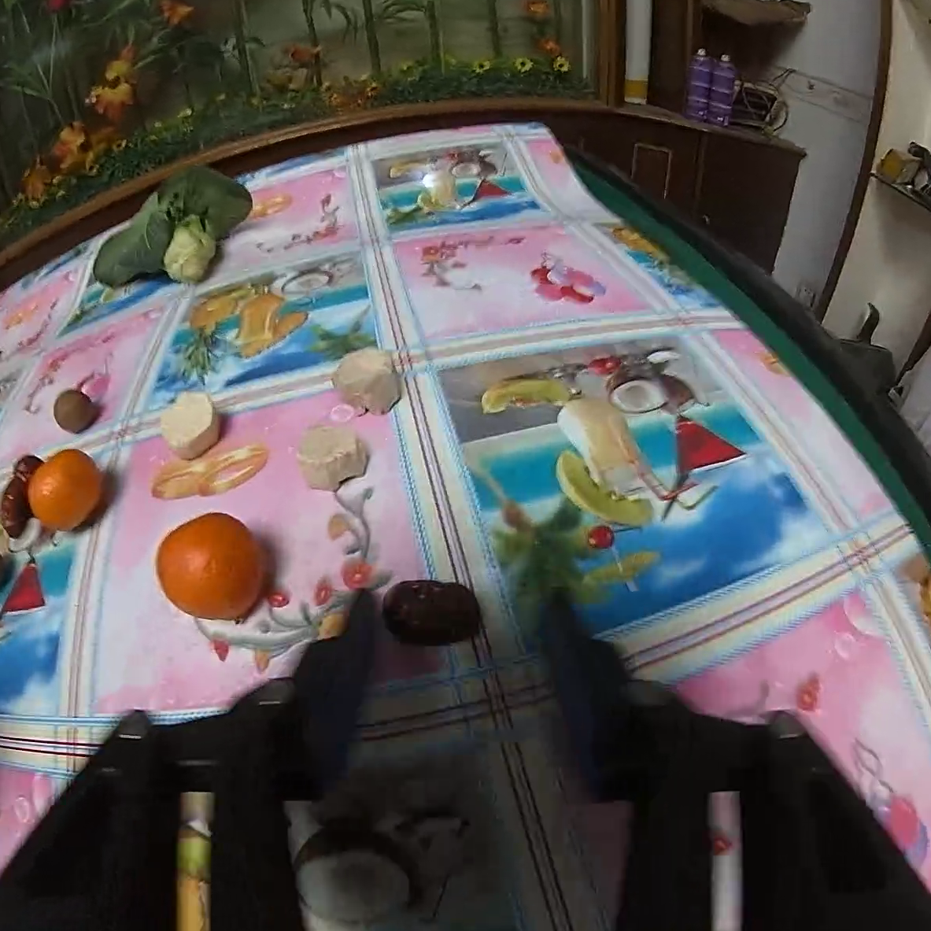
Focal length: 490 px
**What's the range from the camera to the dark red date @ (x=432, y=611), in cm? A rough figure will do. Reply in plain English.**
The dark red date @ (x=432, y=611) lies at roughly 12 cm from the camera.

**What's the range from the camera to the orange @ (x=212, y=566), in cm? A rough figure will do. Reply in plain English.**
The orange @ (x=212, y=566) lies at roughly 12 cm from the camera.

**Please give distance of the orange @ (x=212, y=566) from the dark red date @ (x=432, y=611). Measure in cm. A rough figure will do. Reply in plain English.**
The distance from the orange @ (x=212, y=566) to the dark red date @ (x=432, y=611) is 6 cm.

